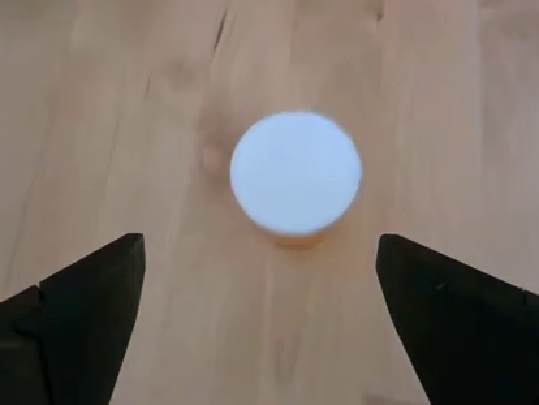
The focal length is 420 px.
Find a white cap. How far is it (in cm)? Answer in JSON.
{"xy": [296, 163], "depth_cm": 13.9}
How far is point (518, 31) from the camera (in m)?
0.204
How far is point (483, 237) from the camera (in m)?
0.179
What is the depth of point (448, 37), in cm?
21.1
